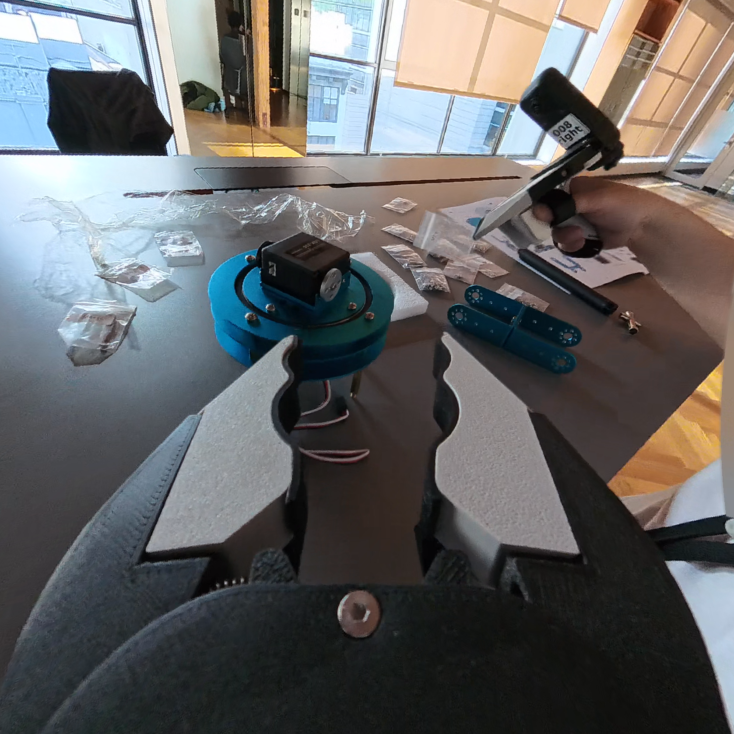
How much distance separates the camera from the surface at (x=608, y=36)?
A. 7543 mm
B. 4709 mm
B. 4709 mm

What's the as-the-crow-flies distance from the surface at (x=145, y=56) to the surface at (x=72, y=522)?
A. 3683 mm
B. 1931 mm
A. 3683 mm

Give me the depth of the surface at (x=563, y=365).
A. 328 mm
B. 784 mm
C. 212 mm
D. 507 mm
A. 328 mm

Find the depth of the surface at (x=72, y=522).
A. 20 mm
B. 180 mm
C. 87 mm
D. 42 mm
B. 180 mm

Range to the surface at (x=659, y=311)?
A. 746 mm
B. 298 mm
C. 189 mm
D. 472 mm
D. 472 mm

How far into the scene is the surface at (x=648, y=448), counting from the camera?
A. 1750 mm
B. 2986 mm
A. 1750 mm

